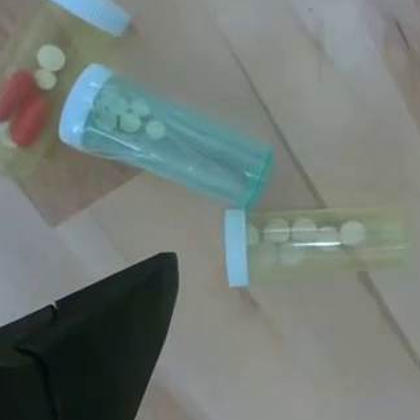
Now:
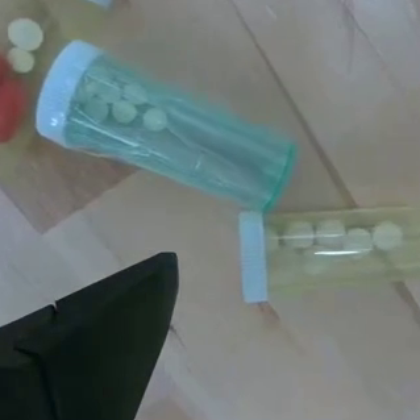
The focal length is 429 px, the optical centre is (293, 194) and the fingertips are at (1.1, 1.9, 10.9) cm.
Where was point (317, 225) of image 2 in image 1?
[292, 223]
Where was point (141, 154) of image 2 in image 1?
[145, 157]
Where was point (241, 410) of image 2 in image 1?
[223, 392]
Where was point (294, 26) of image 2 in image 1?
[274, 55]
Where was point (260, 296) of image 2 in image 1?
[241, 282]
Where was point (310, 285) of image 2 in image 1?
[286, 273]
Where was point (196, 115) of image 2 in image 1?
[190, 125]
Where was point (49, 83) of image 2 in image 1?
[71, 98]
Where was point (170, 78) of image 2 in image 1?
[169, 96]
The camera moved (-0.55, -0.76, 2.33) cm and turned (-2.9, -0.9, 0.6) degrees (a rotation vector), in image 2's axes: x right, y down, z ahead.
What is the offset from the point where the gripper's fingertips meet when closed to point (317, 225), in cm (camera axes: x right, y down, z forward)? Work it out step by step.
In image 1: (292, 223)
Lens distortion: small
Corrected for the turn = (292, 223) rotated by (2.9, 0.9, -0.6) degrees = (299, 201)
Disparity in y = 201 − 225 = -24 px
Pixels from centre = 201 − 194 = 7 px
Depth = (focal length × move down − pixels from centre × move ahead) / disparity = (429 × (-0.76) − 7 × 2.33) / (-24) = (-326.04 − 16.31) / (-24) = -342.35 / (-24) = 14.3 cm
Right of the camera = (x − centre x) × depth / focal length = (317 − 293) × 14.3 / 429 = 0.8 cm
Down from the camera = (y − centre y) × depth / focal length = (225 − 194) × 14.3 / 429 = 1.0 cm
From the fingertips = (right, down, depth) − fingertips = (0.8, 1.0, 14.3) − (1.1, 1.9, 10.9) = (-0.3, -0.9, 3.4) cm
Between the fingers? no
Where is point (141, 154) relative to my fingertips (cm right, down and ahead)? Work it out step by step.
In image 1: (145, 157)
Lens distortion: small
Corrected for the turn = (145, 157) rotated by (2.9, 0.9, -0.6) degrees = (151, 137)
Disparity in y = 137 − 154 = -17 px
Pixels from centre = 137 − 194 = -57 px
Depth = (focal length × move down − pixels from centre × move ahead) / disparity = (429 × (-0.76) − (-57) × 2.33) / (-17) = (-326.04 − (-132.81)) / (-17) = -193.23 / (-17) = 11.4 cm
Right of the camera = (x − centre x) × depth / focal length = (141 − 293) × 11.4 / 429 = -4.0 cm
Down from the camera = (y − centre y) × depth / focal length = (154 − 194) × 11.4 / 429 = -1.1 cm
From the fingertips = (right, down, depth) − fingertips = (-4.0, -1.1, 11.4) − (1.1, 1.9, 10.9) = (-5.1, -3.0, 0.5) cm
Between the fingers? no
